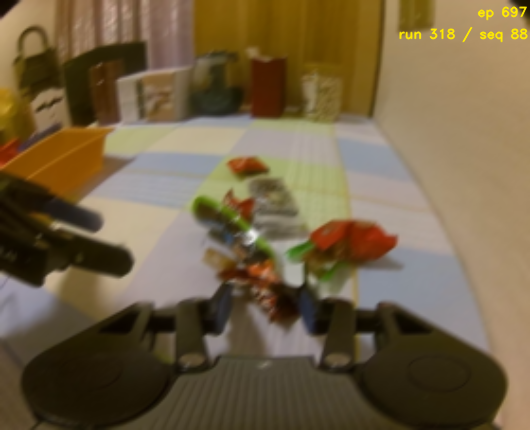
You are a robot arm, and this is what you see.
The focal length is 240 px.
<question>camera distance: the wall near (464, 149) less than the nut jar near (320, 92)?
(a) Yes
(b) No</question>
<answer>a</answer>
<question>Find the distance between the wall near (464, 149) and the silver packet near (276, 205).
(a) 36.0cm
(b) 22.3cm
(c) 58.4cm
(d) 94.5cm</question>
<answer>b</answer>
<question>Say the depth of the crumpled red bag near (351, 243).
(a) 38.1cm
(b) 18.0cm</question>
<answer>b</answer>
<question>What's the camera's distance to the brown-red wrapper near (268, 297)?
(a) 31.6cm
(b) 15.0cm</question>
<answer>b</answer>
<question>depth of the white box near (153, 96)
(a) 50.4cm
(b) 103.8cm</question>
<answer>a</answer>
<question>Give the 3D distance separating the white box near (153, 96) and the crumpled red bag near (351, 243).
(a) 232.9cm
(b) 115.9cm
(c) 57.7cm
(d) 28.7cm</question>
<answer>c</answer>
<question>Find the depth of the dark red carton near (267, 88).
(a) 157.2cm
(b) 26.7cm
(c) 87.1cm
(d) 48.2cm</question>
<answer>d</answer>
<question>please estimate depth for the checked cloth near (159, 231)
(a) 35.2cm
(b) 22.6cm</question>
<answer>b</answer>
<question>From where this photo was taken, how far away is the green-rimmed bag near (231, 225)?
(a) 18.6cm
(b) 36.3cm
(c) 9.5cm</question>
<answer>a</answer>
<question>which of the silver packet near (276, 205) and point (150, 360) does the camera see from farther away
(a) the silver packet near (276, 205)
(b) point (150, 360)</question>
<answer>a</answer>
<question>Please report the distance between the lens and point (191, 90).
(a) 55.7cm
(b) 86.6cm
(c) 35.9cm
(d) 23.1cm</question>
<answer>a</answer>
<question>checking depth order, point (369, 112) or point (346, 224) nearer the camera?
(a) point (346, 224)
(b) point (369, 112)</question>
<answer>a</answer>
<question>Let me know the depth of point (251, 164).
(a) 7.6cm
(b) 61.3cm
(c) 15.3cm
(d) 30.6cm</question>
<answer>d</answer>
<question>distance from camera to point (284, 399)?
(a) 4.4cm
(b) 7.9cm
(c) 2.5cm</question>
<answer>a</answer>
